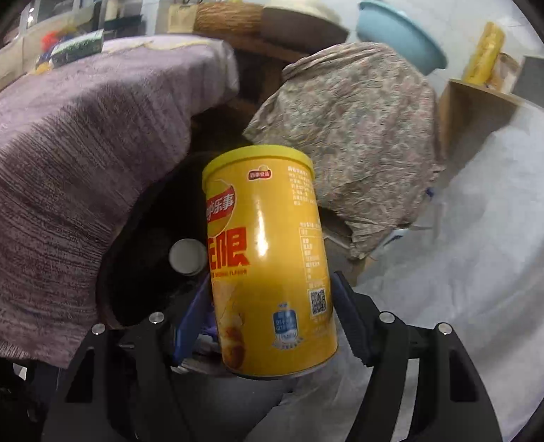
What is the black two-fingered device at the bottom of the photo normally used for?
Gripping and holding objects
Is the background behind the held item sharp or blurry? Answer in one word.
Blurry
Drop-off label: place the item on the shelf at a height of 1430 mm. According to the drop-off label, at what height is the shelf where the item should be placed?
The shelf is at a height of 1430 mm.
What's the camera depth reading for the yellow cylindrical crisp can at 268,259? Measure in cm.
9.0cm
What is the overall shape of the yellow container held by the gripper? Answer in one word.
Cylindrical
